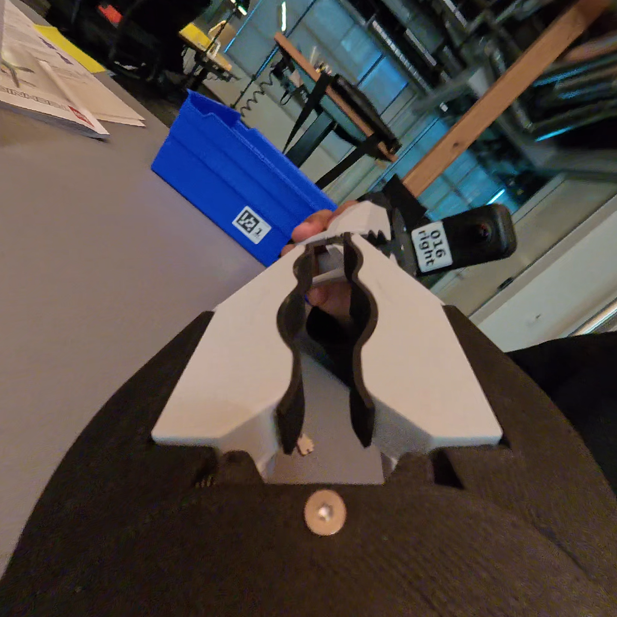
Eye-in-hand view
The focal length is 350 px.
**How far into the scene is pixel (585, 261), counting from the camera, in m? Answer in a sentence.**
Pixel (585, 261) appears at a camera distance of 2.630 m.

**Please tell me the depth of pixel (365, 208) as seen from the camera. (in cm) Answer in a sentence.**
From the lens, pixel (365, 208) is about 19.9 cm away.

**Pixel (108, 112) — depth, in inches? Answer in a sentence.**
From the viewpoint of this photo, pixel (108, 112) is 17.3 in away.

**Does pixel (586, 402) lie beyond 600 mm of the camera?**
No

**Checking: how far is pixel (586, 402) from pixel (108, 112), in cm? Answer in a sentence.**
Pixel (108, 112) lies at a distance from pixel (586, 402) of about 64.7 cm.

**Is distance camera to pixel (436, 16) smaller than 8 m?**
Yes

